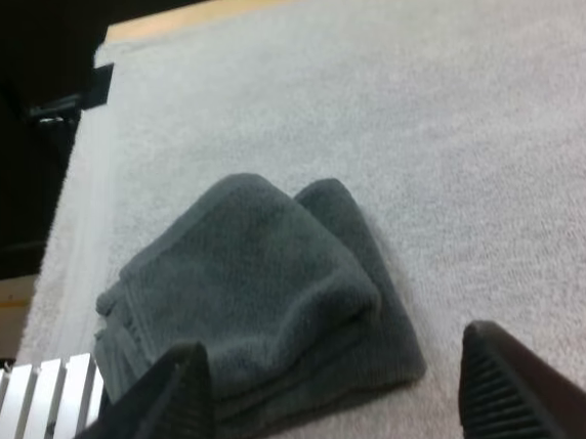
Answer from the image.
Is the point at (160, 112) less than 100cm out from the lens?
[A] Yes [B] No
[A] Yes
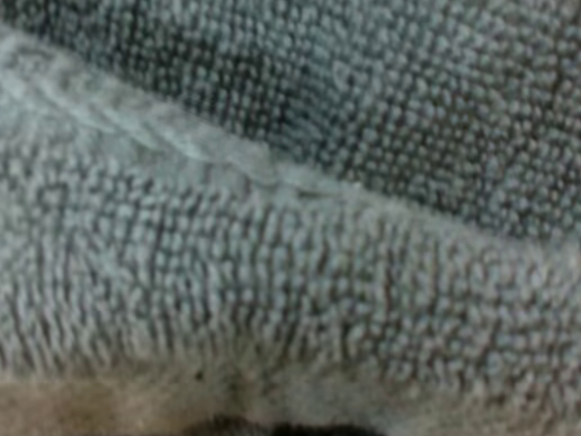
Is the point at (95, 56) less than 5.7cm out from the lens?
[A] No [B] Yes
[A] No
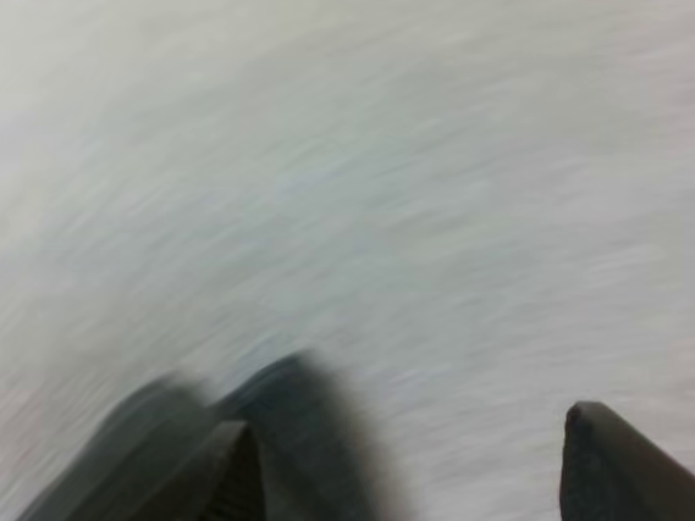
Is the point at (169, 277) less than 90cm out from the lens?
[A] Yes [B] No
[A] Yes
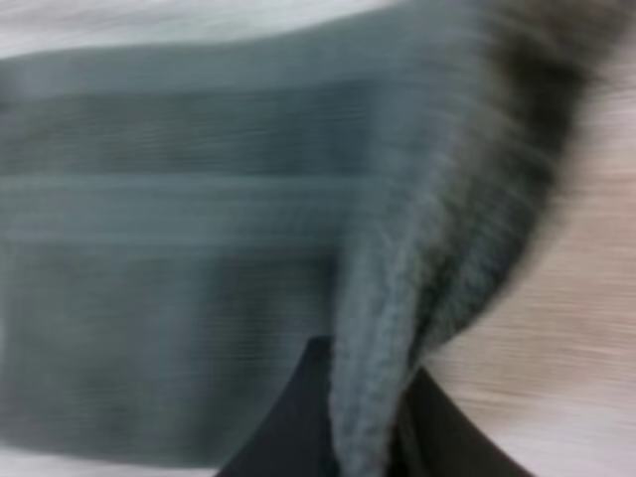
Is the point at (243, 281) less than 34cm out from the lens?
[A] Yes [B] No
[A] Yes
